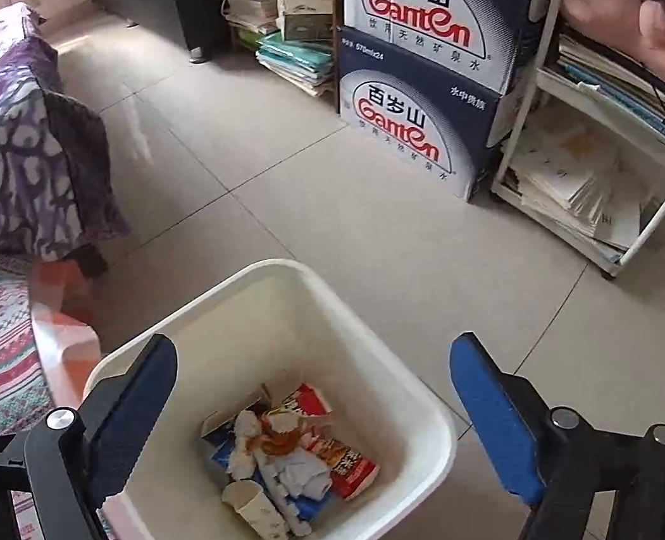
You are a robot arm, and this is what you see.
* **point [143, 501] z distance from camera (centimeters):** 23.3
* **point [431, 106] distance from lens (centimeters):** 62.2
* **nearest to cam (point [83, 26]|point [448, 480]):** point [448, 480]
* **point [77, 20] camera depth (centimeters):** 150.9
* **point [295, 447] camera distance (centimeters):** 42.0
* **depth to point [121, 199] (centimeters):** 72.1
